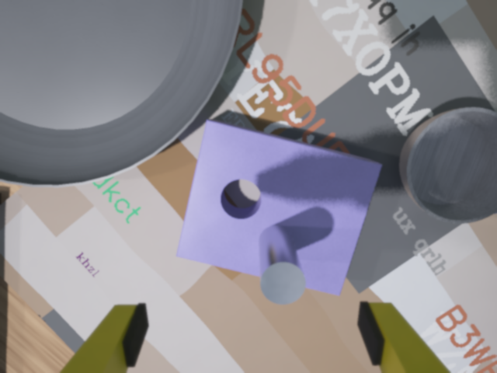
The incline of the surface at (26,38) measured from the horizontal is 0 degrees.
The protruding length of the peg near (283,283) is 4.9cm.
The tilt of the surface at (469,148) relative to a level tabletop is 0 degrees.
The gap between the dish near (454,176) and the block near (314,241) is 1.1cm.
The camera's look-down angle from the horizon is 79 degrees.
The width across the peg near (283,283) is 1.8cm.
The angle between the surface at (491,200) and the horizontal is 82 degrees.
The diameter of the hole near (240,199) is 2.1cm.
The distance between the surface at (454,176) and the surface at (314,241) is 8.7cm.
